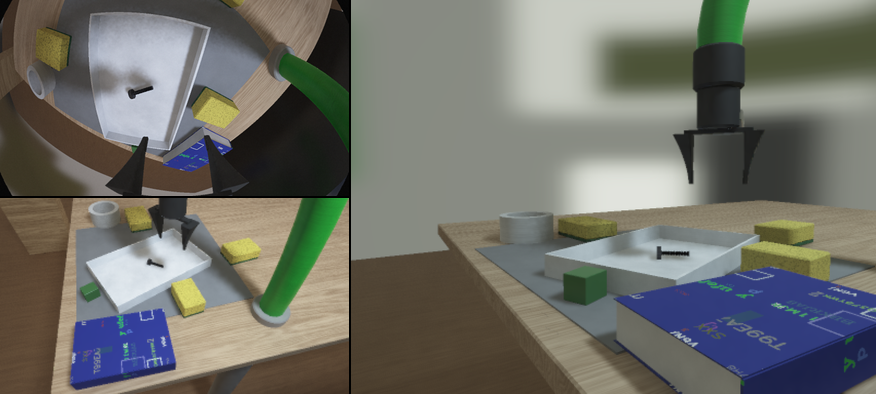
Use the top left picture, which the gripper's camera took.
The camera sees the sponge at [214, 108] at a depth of 20.9 cm.
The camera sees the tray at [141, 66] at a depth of 20.0 cm.
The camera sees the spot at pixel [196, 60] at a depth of 18.2 cm.
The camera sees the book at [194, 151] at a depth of 29.8 cm.
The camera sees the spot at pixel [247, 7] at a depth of 14.0 cm.
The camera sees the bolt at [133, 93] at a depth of 21.6 cm.
